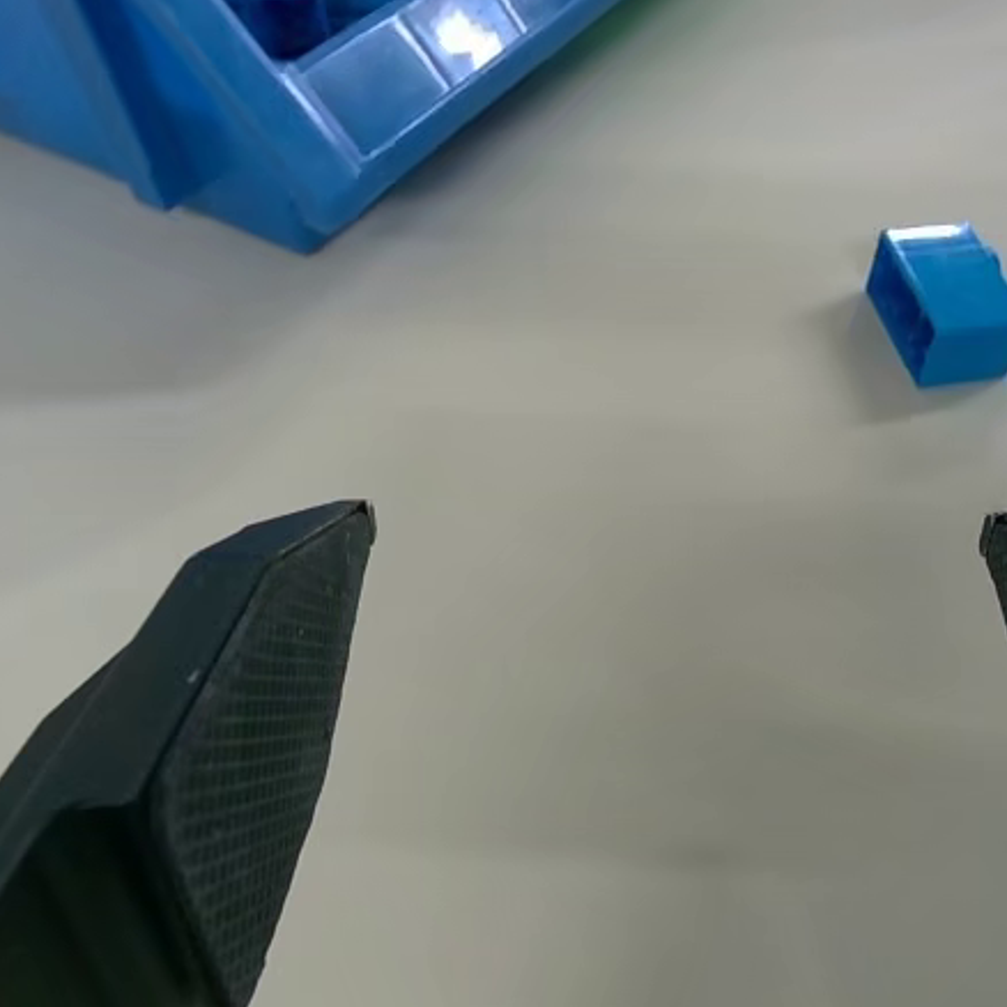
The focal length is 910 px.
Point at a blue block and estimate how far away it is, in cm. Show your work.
Position in the image: (948, 304)
Opposite edges: (906, 228), (993, 380)
Span in the image = sqrt((993 - 906)^2 + (380 - 228)^2) = 175 px
True span ≈ 3.6 cm
Distance = focal length * true span / span in the image = 910 * 3.6 / 175 = 18.7 cm
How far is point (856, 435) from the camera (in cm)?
17.2
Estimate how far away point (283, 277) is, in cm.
20.0
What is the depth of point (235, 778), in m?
0.066
